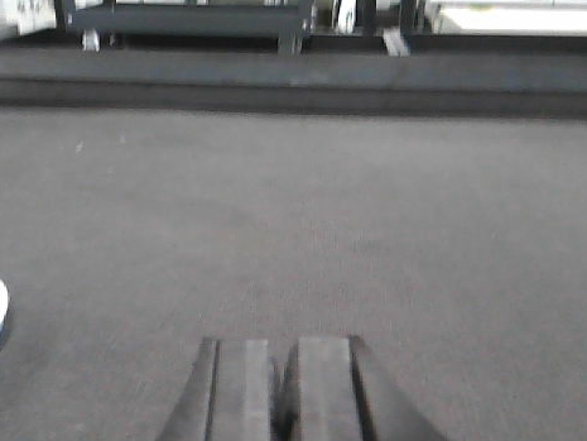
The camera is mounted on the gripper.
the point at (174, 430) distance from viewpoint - 8.9 cm
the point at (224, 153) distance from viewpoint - 84.0 cm
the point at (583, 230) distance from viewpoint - 62.5 cm
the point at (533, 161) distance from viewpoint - 81.1 cm
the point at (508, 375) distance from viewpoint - 42.2 cm
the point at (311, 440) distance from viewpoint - 8.8 cm
